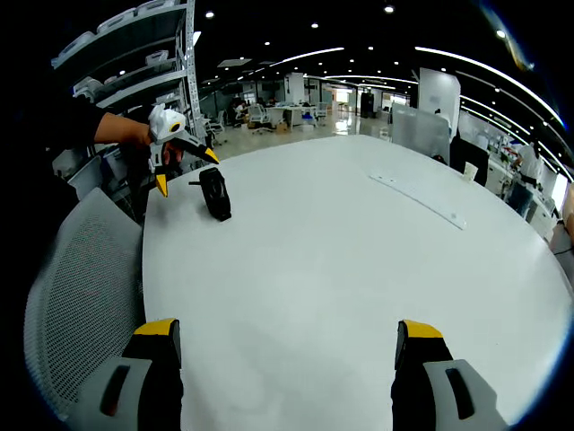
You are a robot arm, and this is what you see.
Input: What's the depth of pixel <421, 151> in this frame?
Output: 34.1 inches.
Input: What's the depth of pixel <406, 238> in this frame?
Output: 10.8 inches.
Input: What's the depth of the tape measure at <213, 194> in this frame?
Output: 13.4 inches.
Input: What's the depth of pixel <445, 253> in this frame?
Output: 9.4 inches.
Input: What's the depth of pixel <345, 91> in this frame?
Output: 181.1 inches.
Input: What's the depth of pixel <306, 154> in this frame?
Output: 22.9 inches.
